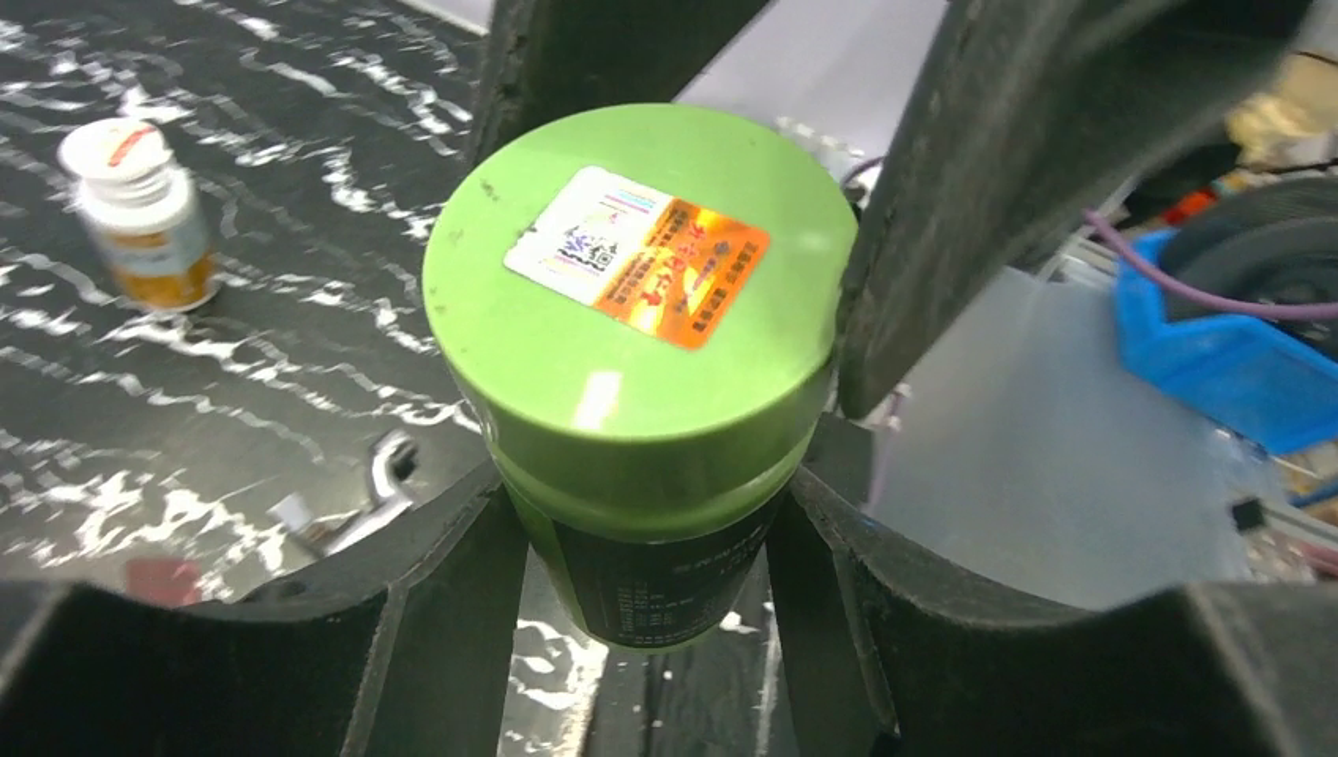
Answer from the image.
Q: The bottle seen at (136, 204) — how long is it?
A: Probably 11.0 cm.
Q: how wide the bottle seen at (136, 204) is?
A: About 5.6 cm.
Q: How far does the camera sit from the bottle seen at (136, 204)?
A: The depth is 33.9 cm.
